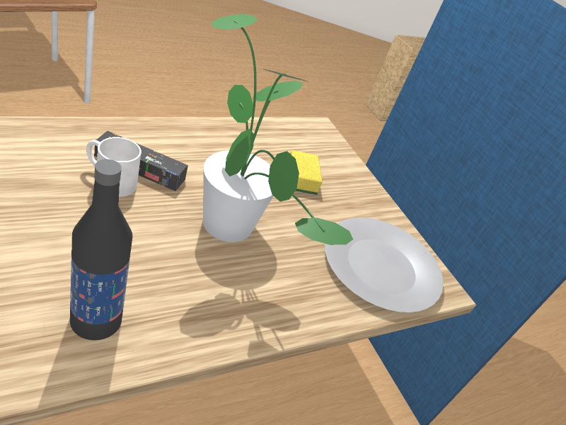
Q: Tell me the distance from the camera to the sponge located at (308, 172).
A. 46.9 in
B. 94.6 in
A: A
Q: In the actual world, the mug located at (121, 154) is how far from the plate located at (386, 266)?
A. 98.8 in
B. 37.4 in
C. 60.8 in
D. 23.0 in
A: D
Q: If I'm looking through this camera, how far away is the bottle located at (100, 259)?
A. 95.2 in
B. 26.4 in
C. 50.1 in
A: B
